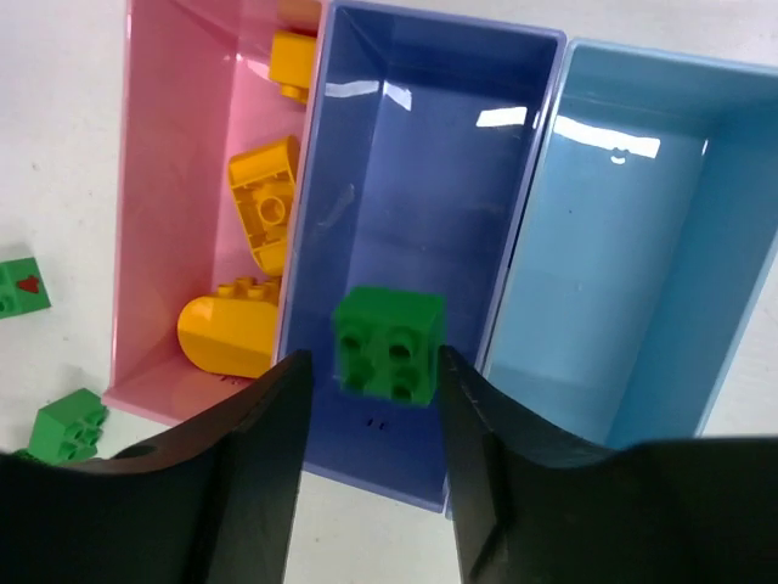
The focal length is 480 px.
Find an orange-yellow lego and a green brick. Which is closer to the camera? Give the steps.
Orange-yellow lego: pixel (227, 325), depth ≈ 22.5 cm
Green brick: pixel (68, 426), depth ≈ 26.9 cm
Depths: 22.5 < 26.9
Answer: orange-yellow lego
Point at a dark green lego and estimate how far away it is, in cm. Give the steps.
Pixel: (22, 291)
Edge pixels: (15, 260), (25, 313)
Span in the image = √((25 - 15)² + (313 - 260)²) = 54 px
Actual span ≈ 3.1 cm
Depth = focal length · actual span / span in the image = 480 · 3.1 / 54 = 27.6 cm
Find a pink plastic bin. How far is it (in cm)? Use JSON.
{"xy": [203, 104], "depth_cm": 21.5}
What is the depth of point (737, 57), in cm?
19.0
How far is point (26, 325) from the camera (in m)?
0.297
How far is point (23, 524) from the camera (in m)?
0.037
